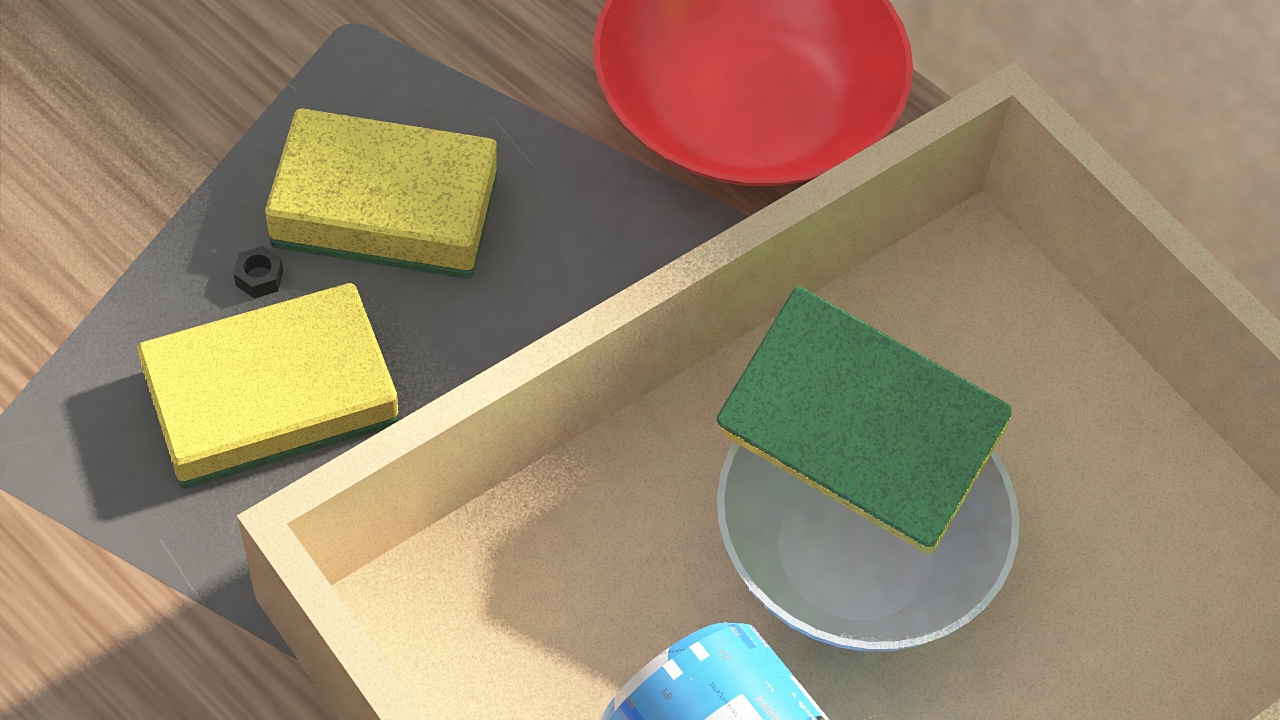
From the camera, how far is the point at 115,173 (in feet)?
3.230

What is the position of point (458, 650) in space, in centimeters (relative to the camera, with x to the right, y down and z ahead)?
(-7.4, 11.8, 86.7)

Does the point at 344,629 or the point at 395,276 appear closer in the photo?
the point at 344,629

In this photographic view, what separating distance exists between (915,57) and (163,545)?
0.797 meters

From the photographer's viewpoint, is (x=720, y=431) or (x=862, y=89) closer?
(x=720, y=431)

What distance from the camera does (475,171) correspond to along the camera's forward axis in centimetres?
96.1

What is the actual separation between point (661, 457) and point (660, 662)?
147 mm

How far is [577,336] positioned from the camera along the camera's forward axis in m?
0.864

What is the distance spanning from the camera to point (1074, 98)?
1418 millimetres

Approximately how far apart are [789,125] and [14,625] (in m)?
0.421

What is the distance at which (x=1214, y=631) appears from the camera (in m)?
0.890

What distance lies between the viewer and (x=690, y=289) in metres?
0.883

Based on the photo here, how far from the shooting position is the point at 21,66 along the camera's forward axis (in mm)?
1014

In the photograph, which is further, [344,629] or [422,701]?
[422,701]

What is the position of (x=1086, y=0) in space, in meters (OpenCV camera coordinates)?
(0.283, -0.228, 1.351)

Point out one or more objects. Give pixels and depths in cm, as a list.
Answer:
- sponge (864, 419): 83.7 cm

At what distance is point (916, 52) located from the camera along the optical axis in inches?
59.47

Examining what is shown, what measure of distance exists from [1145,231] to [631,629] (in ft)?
0.909
